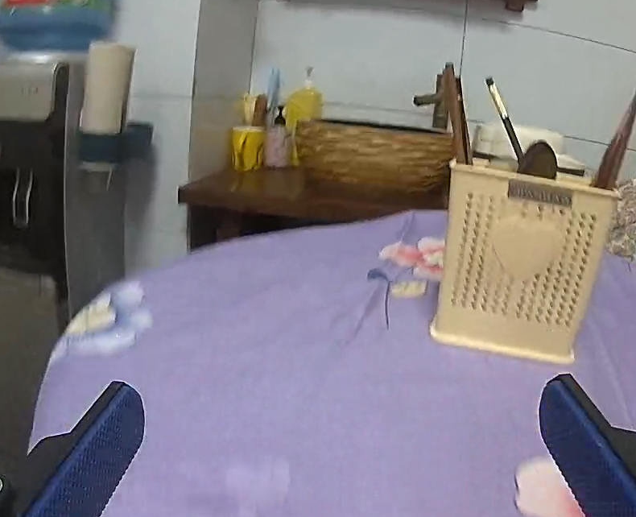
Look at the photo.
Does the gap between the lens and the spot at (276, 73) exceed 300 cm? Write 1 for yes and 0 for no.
0
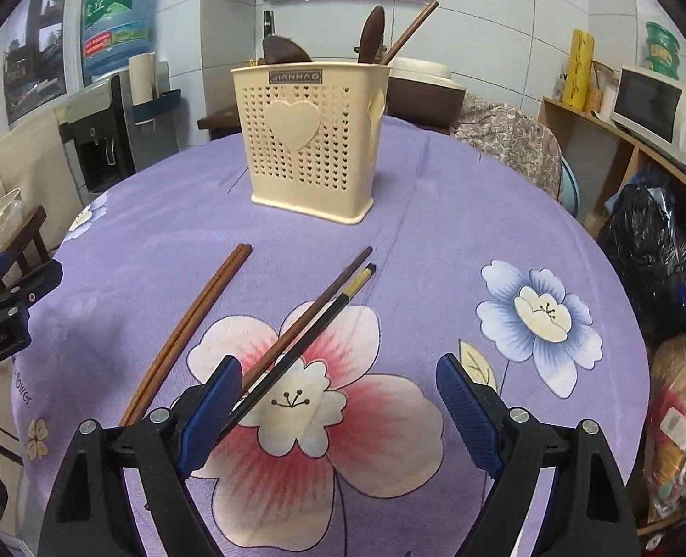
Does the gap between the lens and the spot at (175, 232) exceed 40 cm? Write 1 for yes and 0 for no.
0
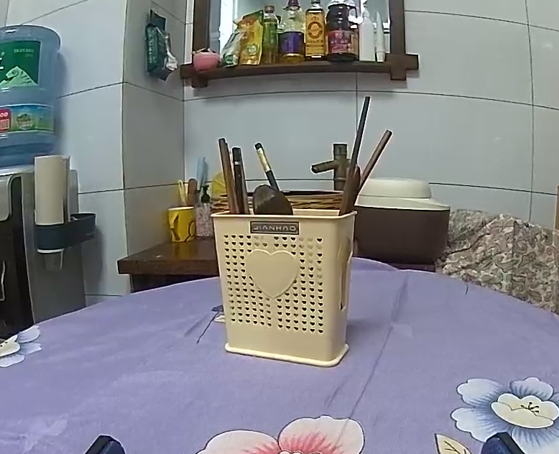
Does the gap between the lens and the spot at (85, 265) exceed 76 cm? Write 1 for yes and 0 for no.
1
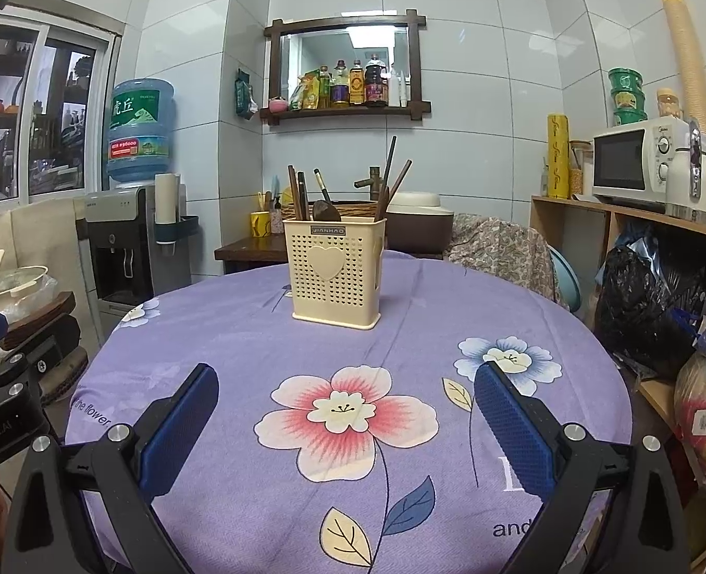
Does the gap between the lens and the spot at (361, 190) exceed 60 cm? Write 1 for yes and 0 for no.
1
